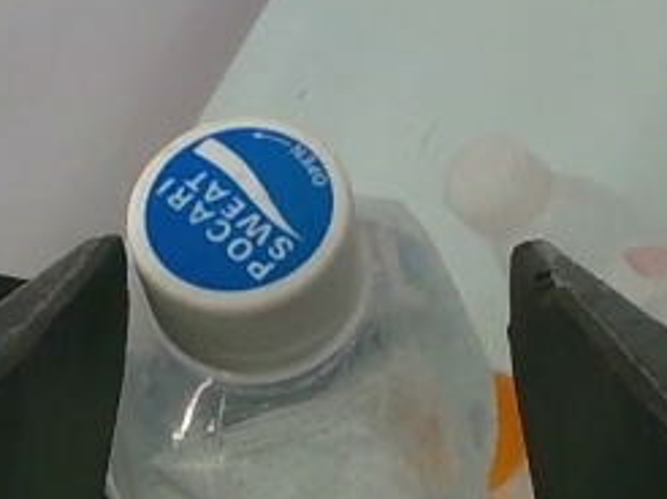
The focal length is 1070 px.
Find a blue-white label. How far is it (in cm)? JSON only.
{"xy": [242, 204], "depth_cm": 14.2}
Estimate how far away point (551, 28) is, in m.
0.683
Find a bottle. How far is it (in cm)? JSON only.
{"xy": [302, 435], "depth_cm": 17.1}
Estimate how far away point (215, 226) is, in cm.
14.1
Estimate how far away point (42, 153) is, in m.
0.852
